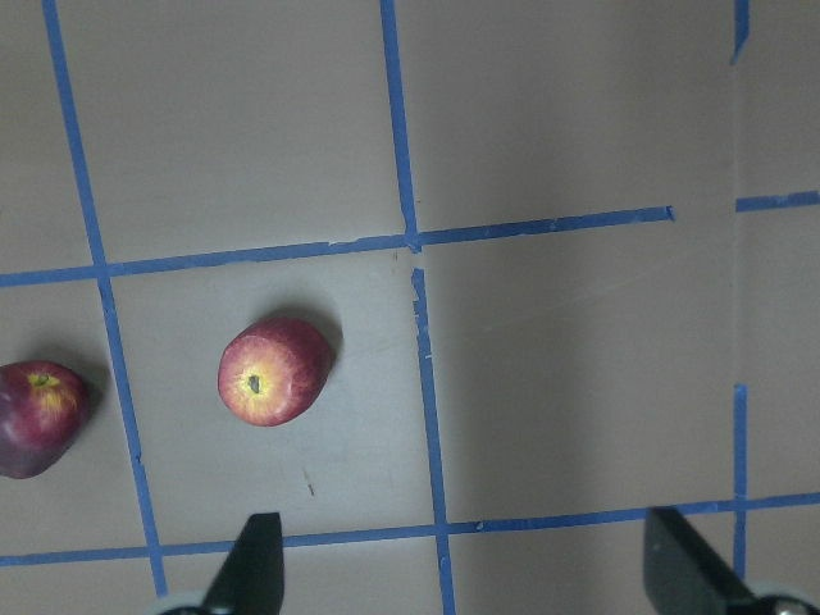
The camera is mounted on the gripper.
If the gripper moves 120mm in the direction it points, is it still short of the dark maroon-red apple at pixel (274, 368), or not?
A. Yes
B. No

A

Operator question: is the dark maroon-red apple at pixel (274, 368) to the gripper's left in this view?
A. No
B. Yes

B

